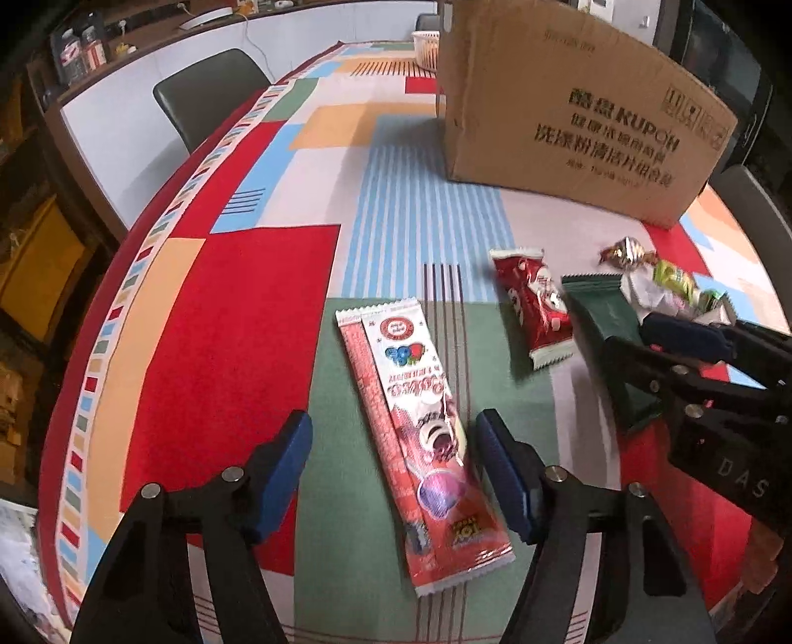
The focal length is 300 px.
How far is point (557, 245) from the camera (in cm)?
16.7
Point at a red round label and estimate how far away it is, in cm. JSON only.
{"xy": [400, 327], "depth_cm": 13.1}
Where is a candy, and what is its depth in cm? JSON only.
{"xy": [543, 314], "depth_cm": 12.3}
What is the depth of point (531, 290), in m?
0.128
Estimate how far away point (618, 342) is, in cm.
11.0
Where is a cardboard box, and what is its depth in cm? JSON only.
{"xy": [557, 101], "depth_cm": 11.9}
